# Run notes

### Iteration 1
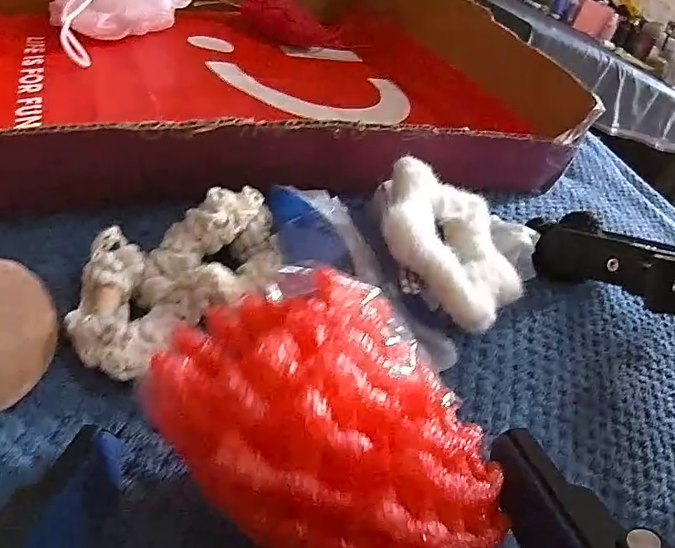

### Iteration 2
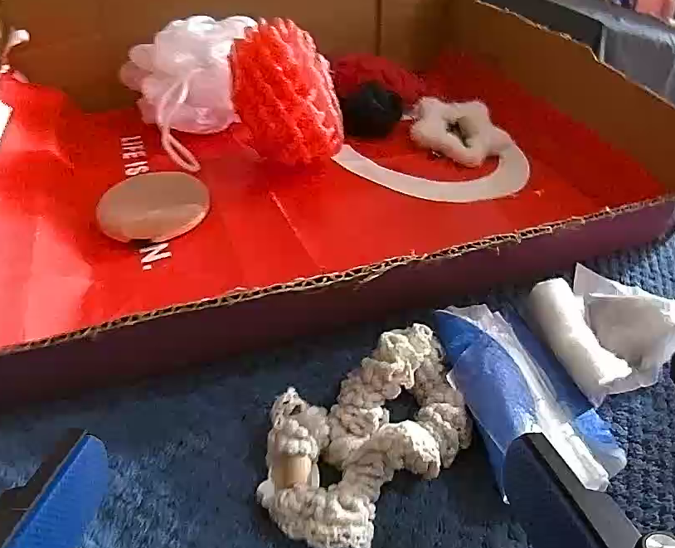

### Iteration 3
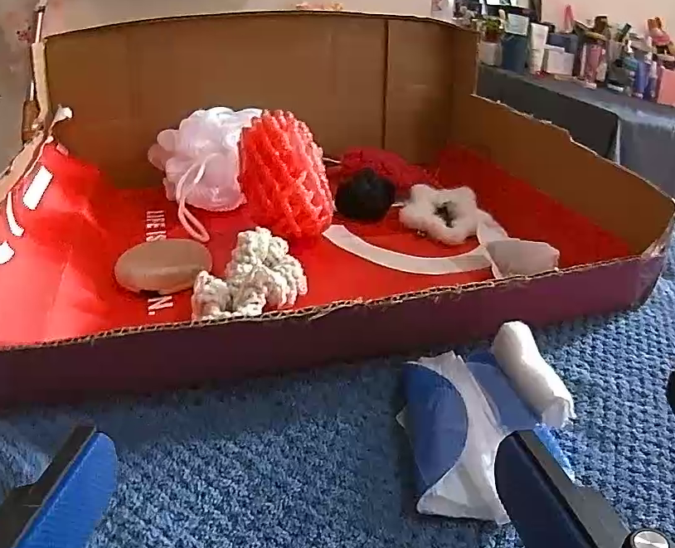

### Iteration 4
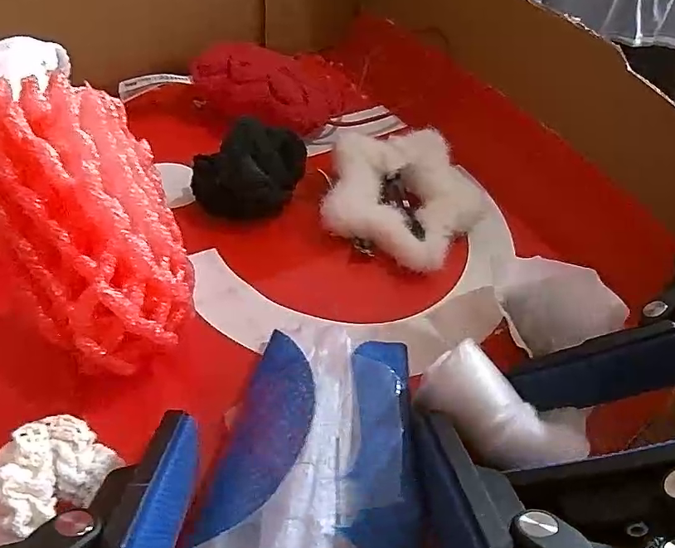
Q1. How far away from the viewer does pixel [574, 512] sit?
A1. 8.8 cm

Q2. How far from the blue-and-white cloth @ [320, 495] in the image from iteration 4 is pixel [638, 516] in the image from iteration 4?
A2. 6.7 cm

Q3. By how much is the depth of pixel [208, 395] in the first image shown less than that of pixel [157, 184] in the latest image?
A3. 3.9 cm

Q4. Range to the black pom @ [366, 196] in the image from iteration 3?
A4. 34.4 cm

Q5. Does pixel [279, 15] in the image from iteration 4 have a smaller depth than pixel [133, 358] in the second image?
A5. no

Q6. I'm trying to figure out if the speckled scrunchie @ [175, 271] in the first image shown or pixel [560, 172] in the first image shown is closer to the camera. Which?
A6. the speckled scrunchie @ [175, 271] in the first image shown

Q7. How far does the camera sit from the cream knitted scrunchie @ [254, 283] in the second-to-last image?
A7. 22.4 cm

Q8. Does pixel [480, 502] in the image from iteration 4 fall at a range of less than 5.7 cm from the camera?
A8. no

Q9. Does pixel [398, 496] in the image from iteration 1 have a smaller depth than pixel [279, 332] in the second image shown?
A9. yes

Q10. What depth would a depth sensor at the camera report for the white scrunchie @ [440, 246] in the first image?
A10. 15.8 cm

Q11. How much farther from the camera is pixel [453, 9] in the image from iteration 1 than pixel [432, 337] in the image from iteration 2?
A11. 15.7 cm

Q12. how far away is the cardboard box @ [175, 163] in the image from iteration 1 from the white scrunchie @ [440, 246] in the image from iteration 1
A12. 9.0 cm

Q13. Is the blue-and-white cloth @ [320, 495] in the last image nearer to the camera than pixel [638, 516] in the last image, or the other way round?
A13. pixel [638, 516] in the last image

